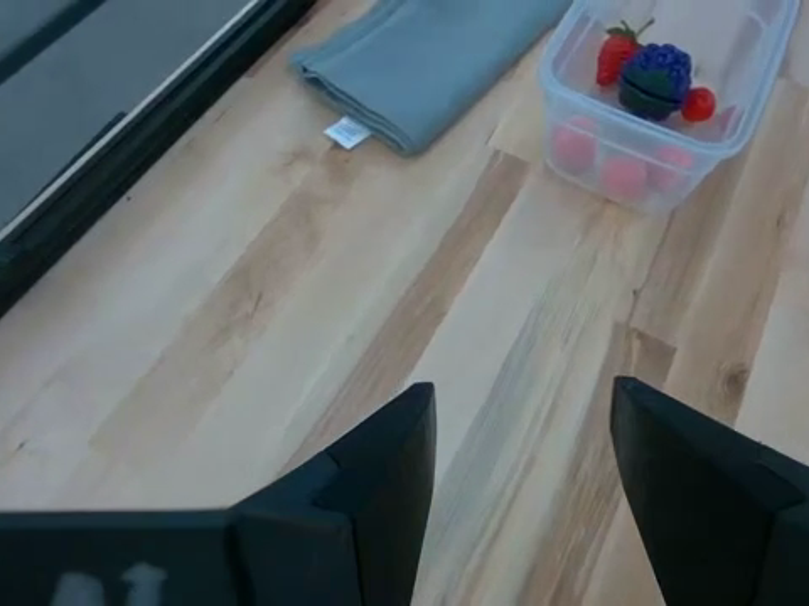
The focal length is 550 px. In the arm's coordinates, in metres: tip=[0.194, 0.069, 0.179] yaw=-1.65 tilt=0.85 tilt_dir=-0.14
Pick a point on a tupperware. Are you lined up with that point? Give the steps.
Tupperware: pixel (642, 175)
Going straight down, the gripper lands at: (467, 526)
Gap right in the picture ≈ 0.100 m
Gap up in the picture ≈ 0.190 m
Picture right, in the arm's axes = (cos(yaw), sin(yaw)) = (cos(-1.65), sin(-1.65)) = (-0.079, -0.997)
Picture up, in the arm's axes = (-sin(yaw), cos(yaw)) = (0.997, -0.079)
Move = gap right · picture right + gap up · picture up = 0.100 · (-0.079, -0.997) + 0.190 · (0.997, -0.079) = (0.182, -0.115) m
New position = tip + move = (0.194, 0.069) + (0.182, -0.115) = (0.376, -0.046) m
Distance to move = √(0.182² + (-0.115)²) = 0.215 m
Lined up (within 0.02 m)? 0.215 ≥ 0.02, so no
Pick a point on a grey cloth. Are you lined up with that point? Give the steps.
Grey cloth: pixel (423, 69)
Going straight down, the gripper lands at: (467, 526)
Gap right in the picture ≈ -0.035 m
Gap up in the picture ≈ 0.307 m
Picture right, in the arm's axes = (cos(yaw), sin(yaw)) = (cos(-1.65), sin(-1.65)) = (-0.079, -0.997)
Picture up, in the arm's axes = (-sin(yaw), cos(yaw)) = (0.997, -0.079)
Move = gap right · picture right + gap up · picture up = -0.035 · (-0.079, -0.997) + 0.307 · (0.997, -0.079) = (0.309, 0.011) m
New position = tip + move = (0.194, 0.069) + (0.309, 0.011) = (0.503, 0.080) m
Distance to move = √(0.309² + 0.011²) = 0.309 m
Lined up (within 0.02 m)? 0.309 ≥ 0.02, so no
